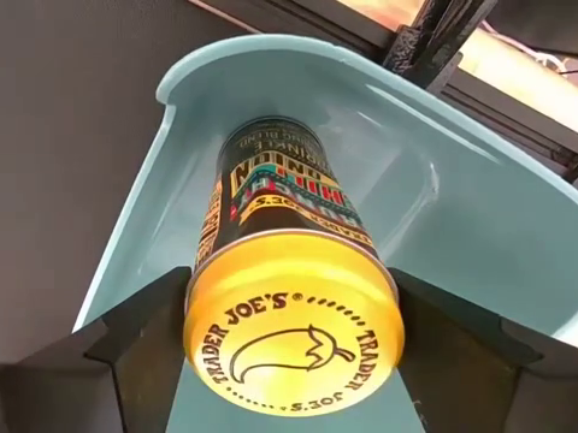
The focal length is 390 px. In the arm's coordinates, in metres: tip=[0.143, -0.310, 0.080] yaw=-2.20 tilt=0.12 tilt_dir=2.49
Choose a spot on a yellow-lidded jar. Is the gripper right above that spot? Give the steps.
Yellow-lidded jar: at (290, 315)
Spot straight below the gripper: (285, 283)
Error right in the picture ≈ -0.002 m
Error up in the picture ≈ 0.017 m, after correcting for the viewing angle (in raw pixels, the point is below the landing spot)
Picture right, in the arm's axes = (cos(yaw), sin(yaw)) = (cos(-2.20), sin(-2.20)) = (-0.589, -0.808)
Picture up, in the arm's axes = (-sin(yaw), cos(yaw)) = (0.808, -0.589)
Move = error right · picture right + error up · picture up = -0.002 · (-0.589, -0.808) + 0.017 · (0.808, -0.589) = (0.015, -0.008) m
New position = tip + move = (0.143, -0.310) + (0.015, -0.008) = (0.158, -0.318) m
Length of the move = √(0.015² + (-0.008)²) = 0.017 m
Lined up (within 0.02 m)? 0.017 < 0.02, so yes
